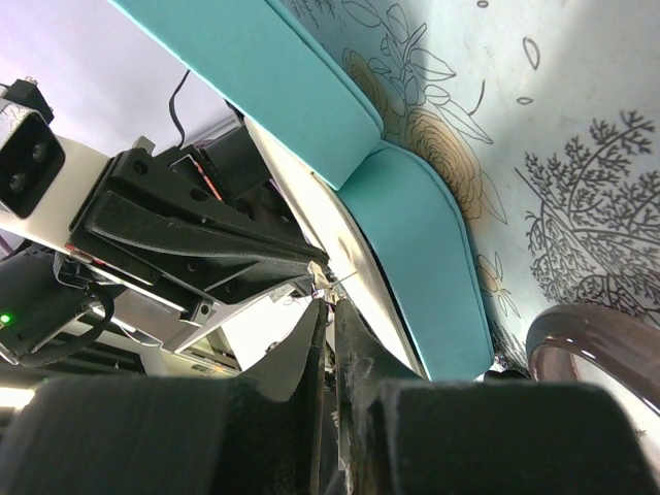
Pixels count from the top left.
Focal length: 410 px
[request] how far away is point (592, 160) from the camera in this shot
(Unit: inches) Round it.
[reply] 3
[request] In this picture, how far from the camera is point (520, 351), in inches? Round it.
[reply] 6
[request] What is the distance between point (1, 132) and point (520, 351), measured point to point, in inches? Round it.
[reply] 9
